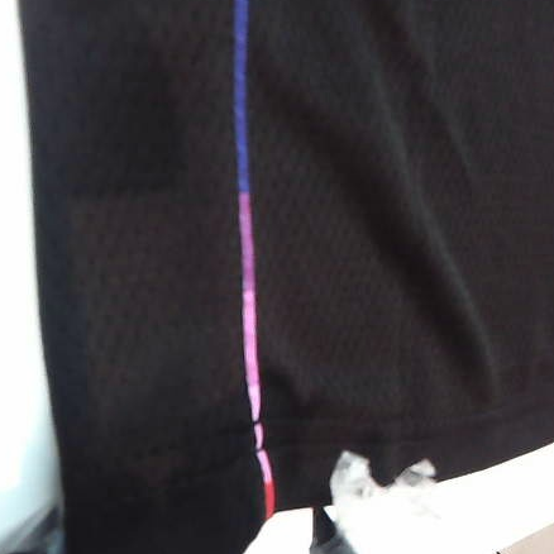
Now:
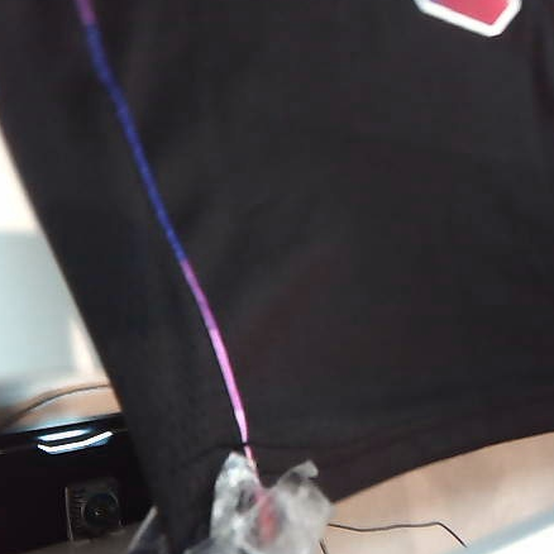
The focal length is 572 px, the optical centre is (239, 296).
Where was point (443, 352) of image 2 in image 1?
out of view
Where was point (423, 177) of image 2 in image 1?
out of view
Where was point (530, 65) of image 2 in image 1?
out of view
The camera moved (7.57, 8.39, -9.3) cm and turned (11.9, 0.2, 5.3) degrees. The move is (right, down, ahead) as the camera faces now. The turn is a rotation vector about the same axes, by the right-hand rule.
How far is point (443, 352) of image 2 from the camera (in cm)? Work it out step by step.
Match in image 1: out of view, so can't triangulate
Estimated depth: about 29.8 cm
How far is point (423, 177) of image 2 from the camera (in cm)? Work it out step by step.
Match in image 1: out of view, so can't triangulate
Estimated depth: about 30.4 cm
